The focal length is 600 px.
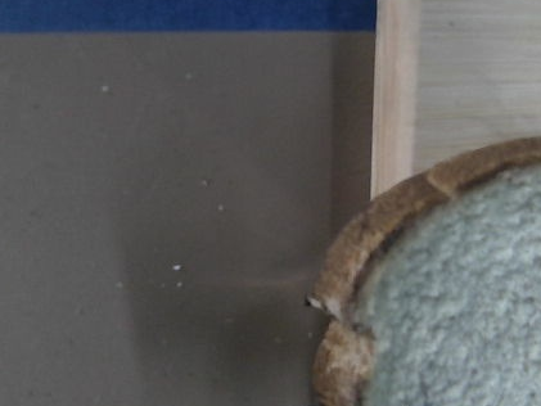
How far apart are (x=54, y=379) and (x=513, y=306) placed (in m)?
0.105

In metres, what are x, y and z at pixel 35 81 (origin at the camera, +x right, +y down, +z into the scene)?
(-0.044, -0.023, 0.119)

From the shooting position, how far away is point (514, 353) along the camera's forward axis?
0.140 metres

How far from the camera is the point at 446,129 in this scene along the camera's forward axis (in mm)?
141

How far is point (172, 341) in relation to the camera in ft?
0.462

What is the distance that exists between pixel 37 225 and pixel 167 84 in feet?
0.128

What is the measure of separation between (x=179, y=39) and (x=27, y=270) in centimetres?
5.7

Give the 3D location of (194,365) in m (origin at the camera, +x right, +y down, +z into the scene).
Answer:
(-0.018, 0.039, 0.144)

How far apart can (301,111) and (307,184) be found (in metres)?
0.017

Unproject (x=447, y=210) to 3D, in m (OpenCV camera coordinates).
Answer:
(0.037, 0.001, 0.123)

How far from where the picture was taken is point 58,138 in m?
0.123

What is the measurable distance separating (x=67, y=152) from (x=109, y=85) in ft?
0.052

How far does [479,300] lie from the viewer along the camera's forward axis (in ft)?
0.433

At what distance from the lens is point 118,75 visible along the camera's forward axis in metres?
0.124

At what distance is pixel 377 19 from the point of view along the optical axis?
138 mm

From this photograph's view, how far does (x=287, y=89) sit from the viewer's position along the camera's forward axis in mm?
136

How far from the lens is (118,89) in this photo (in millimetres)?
124
